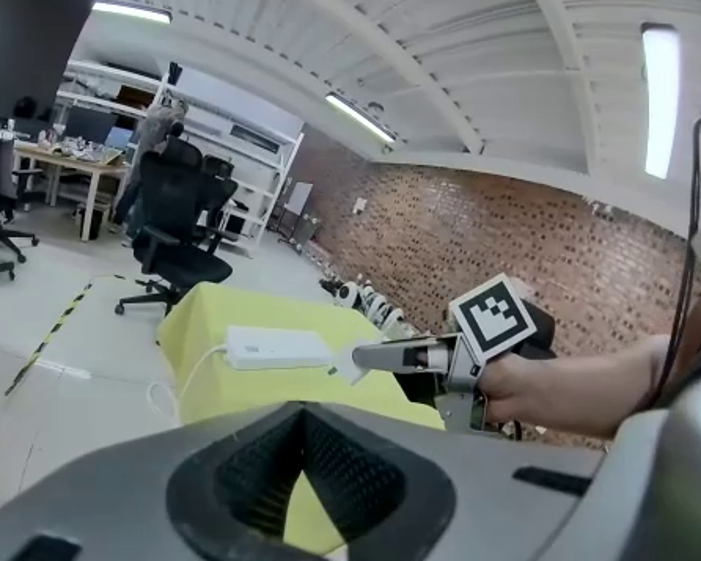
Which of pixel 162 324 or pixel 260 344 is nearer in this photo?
pixel 260 344

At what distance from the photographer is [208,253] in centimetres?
149.0

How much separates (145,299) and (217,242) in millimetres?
635

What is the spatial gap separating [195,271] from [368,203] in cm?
369.2

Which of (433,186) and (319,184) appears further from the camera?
(319,184)

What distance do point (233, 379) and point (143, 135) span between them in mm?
2527

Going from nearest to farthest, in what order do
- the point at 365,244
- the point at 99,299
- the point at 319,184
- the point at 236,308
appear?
the point at 236,308 → the point at 99,299 → the point at 365,244 → the point at 319,184

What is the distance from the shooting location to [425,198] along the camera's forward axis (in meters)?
3.46

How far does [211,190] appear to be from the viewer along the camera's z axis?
72.57 inches

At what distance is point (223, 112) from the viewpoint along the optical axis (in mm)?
2499

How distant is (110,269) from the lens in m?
1.31

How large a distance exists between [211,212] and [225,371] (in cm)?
218.9

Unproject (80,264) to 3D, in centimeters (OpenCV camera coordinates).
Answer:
(-205.1, -15.2, 111.3)

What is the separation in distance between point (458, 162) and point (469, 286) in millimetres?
1739

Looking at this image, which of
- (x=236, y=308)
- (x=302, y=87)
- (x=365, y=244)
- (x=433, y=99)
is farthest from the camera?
(x=365, y=244)

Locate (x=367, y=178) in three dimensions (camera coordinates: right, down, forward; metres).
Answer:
(0.369, -2.016, 4.579)

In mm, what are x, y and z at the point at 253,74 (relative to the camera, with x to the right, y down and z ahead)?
(-1267, -3110, 2703)

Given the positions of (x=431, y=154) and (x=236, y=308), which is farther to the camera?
(x=431, y=154)

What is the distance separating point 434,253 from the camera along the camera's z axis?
3147 millimetres

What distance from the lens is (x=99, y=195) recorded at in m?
1.91

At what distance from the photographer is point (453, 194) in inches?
122.95

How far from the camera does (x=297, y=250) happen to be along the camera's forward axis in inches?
210.75

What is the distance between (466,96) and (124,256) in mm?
3889
